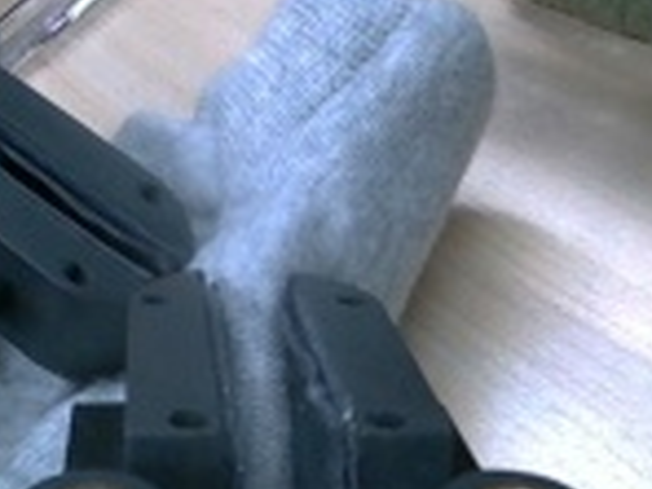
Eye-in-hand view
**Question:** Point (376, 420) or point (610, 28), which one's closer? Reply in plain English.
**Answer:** Point (376, 420) is closer.

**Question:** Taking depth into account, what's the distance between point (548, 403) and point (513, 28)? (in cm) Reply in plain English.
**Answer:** The distance is about 7.1cm.

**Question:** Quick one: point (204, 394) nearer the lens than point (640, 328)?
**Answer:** Yes

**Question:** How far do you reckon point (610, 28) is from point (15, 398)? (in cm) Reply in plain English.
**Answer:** I get 11.1cm.

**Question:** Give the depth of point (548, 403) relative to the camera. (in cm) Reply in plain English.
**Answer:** About 13.0cm.

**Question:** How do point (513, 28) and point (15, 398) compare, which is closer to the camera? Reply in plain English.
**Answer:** Point (15, 398) is nearer the lens.

